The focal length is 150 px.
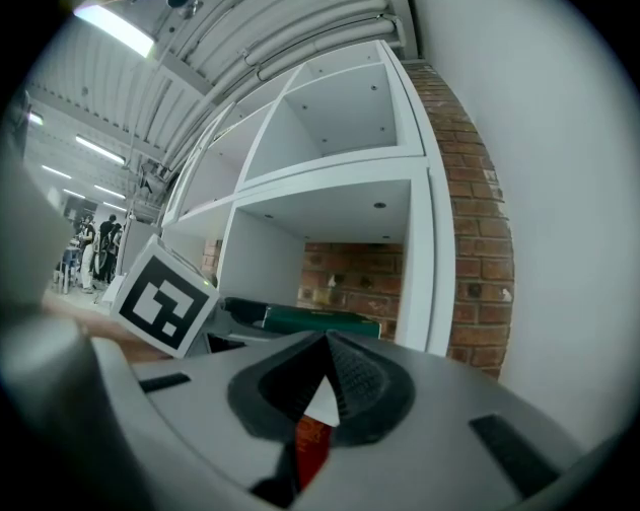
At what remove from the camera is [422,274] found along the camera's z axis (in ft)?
0.34

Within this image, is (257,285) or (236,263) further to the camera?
(257,285)

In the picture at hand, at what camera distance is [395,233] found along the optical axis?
26.1 centimetres

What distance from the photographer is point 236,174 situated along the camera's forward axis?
2.036ft

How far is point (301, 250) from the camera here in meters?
0.42

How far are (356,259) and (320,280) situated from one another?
134 mm

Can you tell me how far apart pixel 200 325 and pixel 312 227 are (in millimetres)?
241

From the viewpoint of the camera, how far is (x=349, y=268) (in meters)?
0.45

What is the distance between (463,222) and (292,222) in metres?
0.45

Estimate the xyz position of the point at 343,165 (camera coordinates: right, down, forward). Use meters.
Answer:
(0.026, -0.101, 0.156)

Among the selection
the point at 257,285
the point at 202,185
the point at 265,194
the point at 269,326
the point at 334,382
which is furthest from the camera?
the point at 202,185

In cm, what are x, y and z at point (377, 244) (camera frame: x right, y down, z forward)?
(16.4, -3.0, 41.9)

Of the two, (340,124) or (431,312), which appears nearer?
(431,312)

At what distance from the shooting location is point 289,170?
192 millimetres

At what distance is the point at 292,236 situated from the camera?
1.230 ft

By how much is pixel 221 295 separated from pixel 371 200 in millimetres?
258

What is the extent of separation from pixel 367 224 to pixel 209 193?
2.078 ft

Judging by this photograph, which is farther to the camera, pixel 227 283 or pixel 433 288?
pixel 227 283

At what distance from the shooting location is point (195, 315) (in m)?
0.10

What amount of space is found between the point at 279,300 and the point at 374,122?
0.54 metres

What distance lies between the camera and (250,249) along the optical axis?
0.866 feet

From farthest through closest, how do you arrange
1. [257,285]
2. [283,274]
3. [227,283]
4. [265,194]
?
[283,274]
[257,285]
[227,283]
[265,194]

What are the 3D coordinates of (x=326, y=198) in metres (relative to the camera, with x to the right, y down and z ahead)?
(0.007, -0.070, 0.180)
